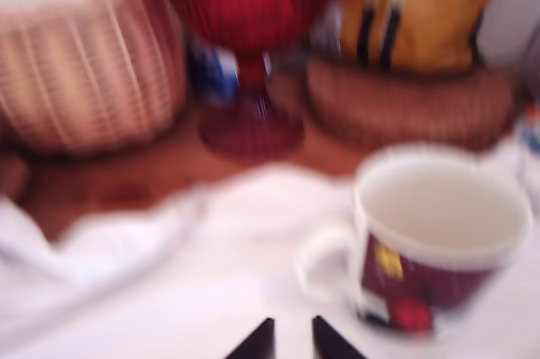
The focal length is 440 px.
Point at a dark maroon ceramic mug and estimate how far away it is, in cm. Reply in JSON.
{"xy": [440, 221], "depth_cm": 25.8}
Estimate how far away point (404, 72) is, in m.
0.40
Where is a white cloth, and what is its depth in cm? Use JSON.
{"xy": [72, 351], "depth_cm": 22.4}
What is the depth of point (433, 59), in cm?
37.9
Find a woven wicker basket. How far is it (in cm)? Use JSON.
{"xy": [85, 77], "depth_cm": 30.0}
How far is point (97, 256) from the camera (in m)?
0.24
